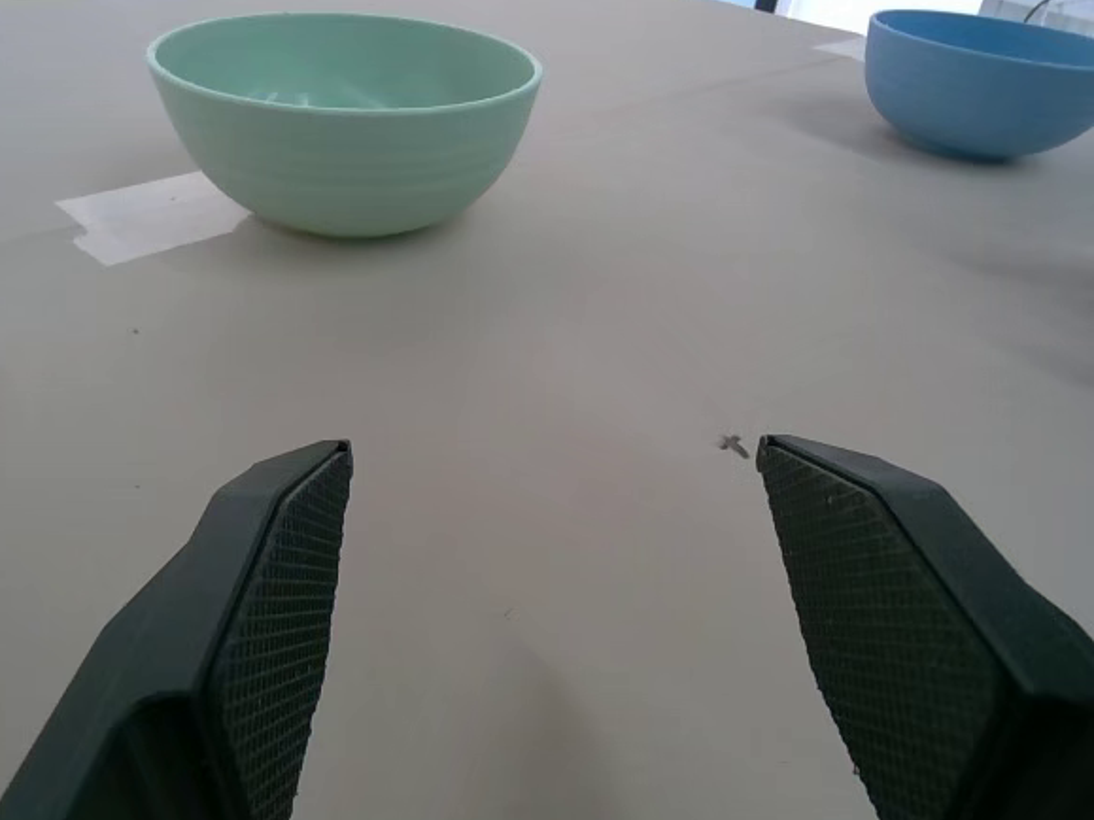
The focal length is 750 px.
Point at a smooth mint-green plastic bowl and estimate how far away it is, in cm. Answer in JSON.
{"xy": [395, 148], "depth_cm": 23.1}
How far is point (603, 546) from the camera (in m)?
0.169
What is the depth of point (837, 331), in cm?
25.7
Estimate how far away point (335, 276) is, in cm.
25.8
